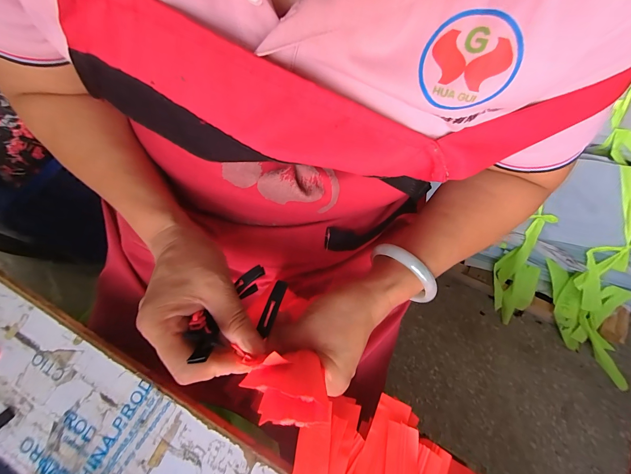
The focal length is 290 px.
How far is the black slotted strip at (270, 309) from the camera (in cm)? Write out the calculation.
Opposite edges: (282, 281), (260, 336)
Physical span ≈ 4.9 cm
Span in the image = √((282 − 260)² + (336 − 281)²) = 59 px
Depth = focal length × physical span / span in the image = 290 × 4.9 / 59 = 24.1 cm
